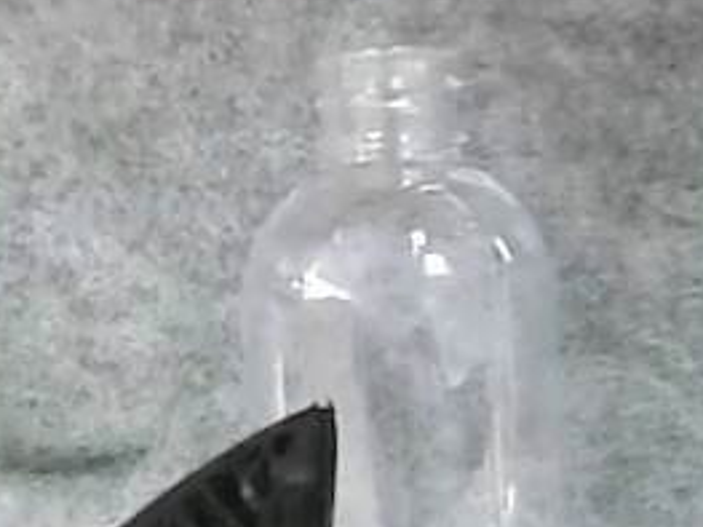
Could you estimate how far the spot at <426, 84> is from the camera? No need to be exact. Tell me briefly.
18 cm, roughly.
I want to know how far the spot at <616, 185> is from the camera. No need to be exact. Answer in a sentence.
The spot at <616, 185> sits about 17 cm away.
What is the Euclidean distance between the spot at <645, 319> and the spot at <495, 49>? No need to be exact. Tell me briefly.
About 5 cm apart.
How far is the spot at <118, 212> beyond the spot at <306, 445> as seen from the camera? No need to be exact. Tell me briefly.
Looks like 6 cm.
Estimate the real-world distance between the spot at <420, 421> and the spot at <118, 212>. No need to be exact. Answer in a sentence.
My estimate is 6 cm.
What is the direct line distance between the spot at <616, 185> and the spot at <306, 445>? No need to be exact. Tell me briefly.
Roughly 7 cm in a straight line.
How far into the scene is the spot at <645, 319>, counting from the camera? No need to be exact. Answer in a sentence.
That's 17 cm.
